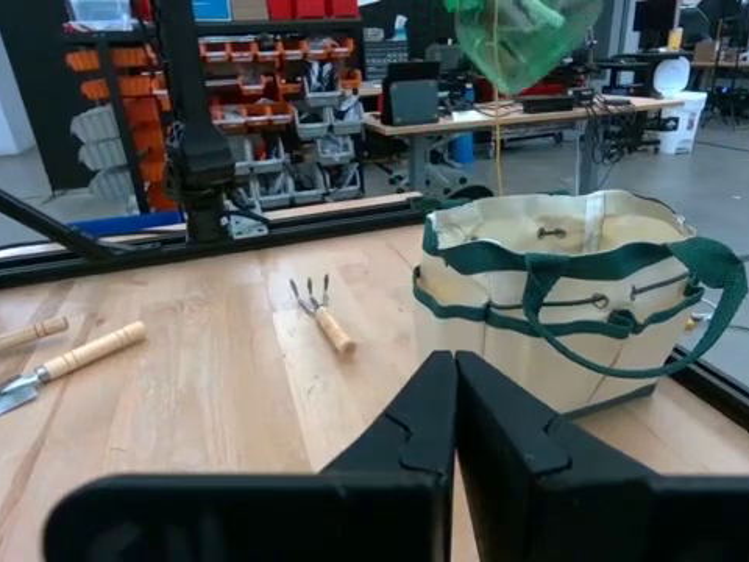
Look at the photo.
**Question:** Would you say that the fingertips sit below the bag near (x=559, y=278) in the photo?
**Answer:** Yes.

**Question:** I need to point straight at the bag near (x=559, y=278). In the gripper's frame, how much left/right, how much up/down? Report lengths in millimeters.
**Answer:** It's 83 mm to the right and 46 mm down.

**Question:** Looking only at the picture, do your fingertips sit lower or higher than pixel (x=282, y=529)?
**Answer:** The fingertips are higher in the picture.

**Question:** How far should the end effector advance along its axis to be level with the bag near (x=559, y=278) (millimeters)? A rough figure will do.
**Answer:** Roughly 179 mm.

